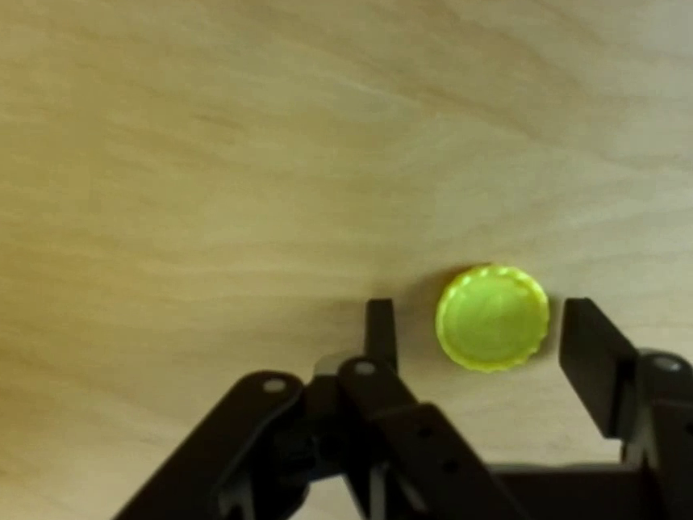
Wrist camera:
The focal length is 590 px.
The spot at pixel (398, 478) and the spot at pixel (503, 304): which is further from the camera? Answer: the spot at pixel (503, 304)
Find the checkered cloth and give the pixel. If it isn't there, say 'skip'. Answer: skip
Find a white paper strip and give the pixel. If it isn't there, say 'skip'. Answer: skip
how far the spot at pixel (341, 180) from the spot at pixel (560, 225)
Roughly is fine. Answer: 0.06 meters
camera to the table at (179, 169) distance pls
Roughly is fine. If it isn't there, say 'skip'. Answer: 0.16 meters
